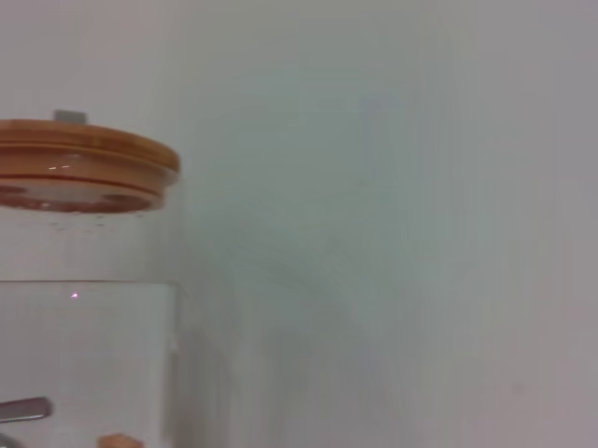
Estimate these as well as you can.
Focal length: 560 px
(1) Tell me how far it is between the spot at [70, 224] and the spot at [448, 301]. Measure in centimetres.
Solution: about 25.4 cm
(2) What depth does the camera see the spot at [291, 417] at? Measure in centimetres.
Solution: about 44.9 cm
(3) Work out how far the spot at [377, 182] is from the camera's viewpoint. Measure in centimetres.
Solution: about 43.3 cm
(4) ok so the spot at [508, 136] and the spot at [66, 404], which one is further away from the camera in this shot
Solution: the spot at [508, 136]
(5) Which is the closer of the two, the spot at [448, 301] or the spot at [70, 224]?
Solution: the spot at [70, 224]
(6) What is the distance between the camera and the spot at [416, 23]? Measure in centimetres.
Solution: about 43.3 cm
